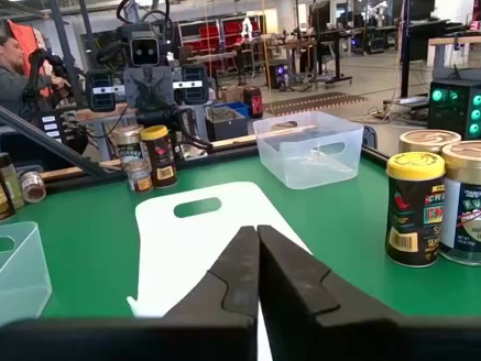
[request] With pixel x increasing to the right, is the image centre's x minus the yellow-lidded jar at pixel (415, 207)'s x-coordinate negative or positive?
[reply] Negative.
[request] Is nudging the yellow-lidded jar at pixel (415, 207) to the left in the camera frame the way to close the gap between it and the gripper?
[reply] Yes.
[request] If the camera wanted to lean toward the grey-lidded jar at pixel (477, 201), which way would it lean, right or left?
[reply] Right.
